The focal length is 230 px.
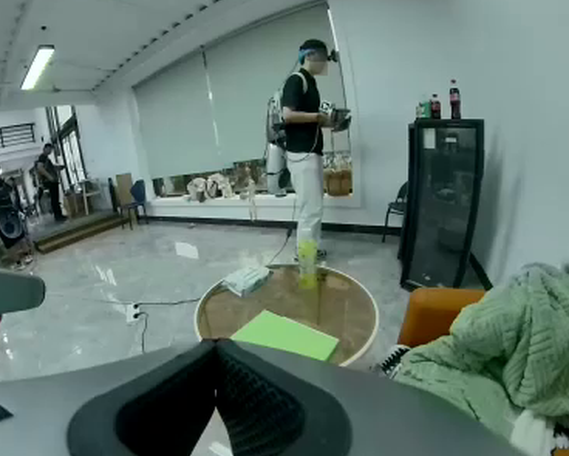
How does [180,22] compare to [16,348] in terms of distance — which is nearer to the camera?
[16,348]

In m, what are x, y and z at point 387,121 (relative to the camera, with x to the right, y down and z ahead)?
(1.025, -1.002, 2.166)

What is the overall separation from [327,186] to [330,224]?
0.432 m

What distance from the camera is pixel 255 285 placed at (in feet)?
2.773

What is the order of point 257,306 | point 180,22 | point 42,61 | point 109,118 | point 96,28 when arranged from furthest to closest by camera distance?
point 109,118 → point 180,22 → point 96,28 → point 42,61 → point 257,306

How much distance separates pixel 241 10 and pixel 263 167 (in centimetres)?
196.2

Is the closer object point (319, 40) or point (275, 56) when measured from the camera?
point (319, 40)

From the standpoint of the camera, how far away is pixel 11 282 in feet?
0.248

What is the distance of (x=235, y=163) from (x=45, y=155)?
3626 millimetres

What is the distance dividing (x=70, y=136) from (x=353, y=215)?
5863 mm

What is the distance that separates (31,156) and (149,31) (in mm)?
3896

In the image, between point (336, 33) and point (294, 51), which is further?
point (294, 51)

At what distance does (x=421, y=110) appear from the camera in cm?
131.3

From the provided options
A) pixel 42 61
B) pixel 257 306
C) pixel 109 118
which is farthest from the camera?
pixel 109 118

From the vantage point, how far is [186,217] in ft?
11.108

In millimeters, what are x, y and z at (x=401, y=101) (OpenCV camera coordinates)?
(1147, -1158, 2050)

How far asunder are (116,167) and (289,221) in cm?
348.3

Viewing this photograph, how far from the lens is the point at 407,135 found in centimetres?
212.4

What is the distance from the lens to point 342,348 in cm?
60.1

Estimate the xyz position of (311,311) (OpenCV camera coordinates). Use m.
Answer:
(0.094, 0.269, 0.754)

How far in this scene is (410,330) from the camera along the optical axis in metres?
0.662

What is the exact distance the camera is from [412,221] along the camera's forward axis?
1459 millimetres

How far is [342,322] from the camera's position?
70.6cm
